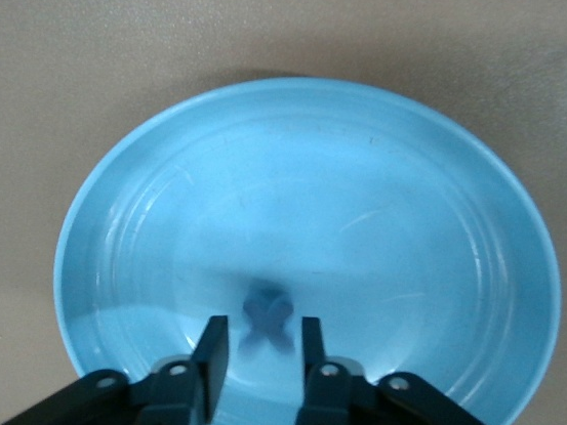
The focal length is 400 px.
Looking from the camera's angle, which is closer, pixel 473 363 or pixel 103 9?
pixel 103 9

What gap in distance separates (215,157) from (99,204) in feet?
0.159

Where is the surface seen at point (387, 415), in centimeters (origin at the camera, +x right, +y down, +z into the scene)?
(2.7, 5.4, 10.5)

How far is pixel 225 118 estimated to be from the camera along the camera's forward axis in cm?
14.1

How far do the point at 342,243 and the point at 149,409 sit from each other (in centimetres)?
9.8

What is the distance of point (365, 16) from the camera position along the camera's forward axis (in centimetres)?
14.0

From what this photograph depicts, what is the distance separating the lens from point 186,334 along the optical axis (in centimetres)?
18.9

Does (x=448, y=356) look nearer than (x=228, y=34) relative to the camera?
No

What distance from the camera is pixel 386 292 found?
173 mm

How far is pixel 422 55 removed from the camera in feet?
0.469

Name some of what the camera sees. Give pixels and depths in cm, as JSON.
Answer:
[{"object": "blue plate", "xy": [367, 188], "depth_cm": 15.7}]

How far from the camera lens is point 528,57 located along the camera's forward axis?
0.461 feet

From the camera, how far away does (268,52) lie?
0.480 feet

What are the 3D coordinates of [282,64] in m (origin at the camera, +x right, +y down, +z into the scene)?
(0.000, -0.056, 0.148)

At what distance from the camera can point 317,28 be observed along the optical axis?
5.59 inches

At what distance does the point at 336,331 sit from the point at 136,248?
96mm

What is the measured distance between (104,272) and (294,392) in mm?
106
